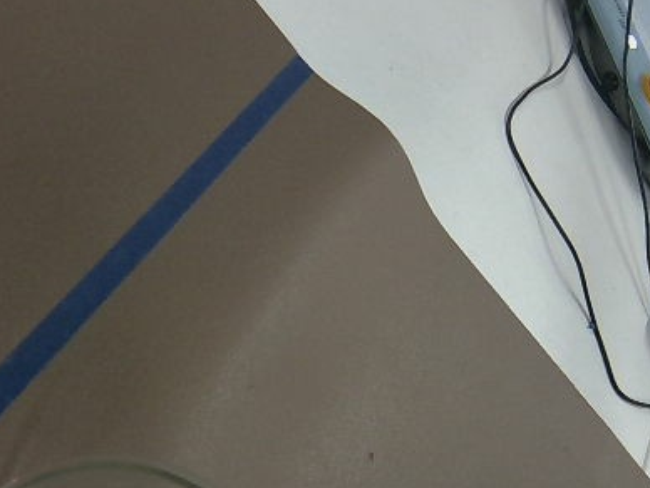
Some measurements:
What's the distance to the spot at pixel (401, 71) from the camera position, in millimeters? about 550 millimeters
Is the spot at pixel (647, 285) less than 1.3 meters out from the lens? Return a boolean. true
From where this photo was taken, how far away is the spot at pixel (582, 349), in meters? about 0.590 meters
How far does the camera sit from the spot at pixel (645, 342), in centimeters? about 65.1 centimeters
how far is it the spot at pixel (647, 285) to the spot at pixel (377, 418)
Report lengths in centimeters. about 45.6 centimeters
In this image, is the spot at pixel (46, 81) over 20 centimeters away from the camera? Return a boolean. true
